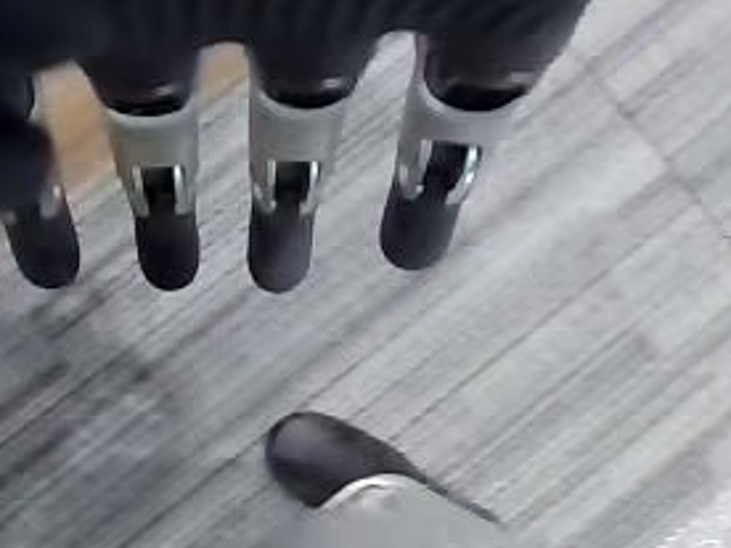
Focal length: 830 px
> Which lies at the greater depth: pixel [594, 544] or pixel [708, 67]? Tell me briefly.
Pixel [708, 67] is further.
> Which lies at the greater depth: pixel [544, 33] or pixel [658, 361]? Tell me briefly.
Pixel [658, 361] is further.
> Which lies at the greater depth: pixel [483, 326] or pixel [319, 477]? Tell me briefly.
Pixel [483, 326] is further.
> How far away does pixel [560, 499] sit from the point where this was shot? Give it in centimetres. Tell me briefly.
62.3 centimetres from the camera.
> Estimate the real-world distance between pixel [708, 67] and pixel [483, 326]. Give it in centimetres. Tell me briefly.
About 25.6 centimetres, straight-line.
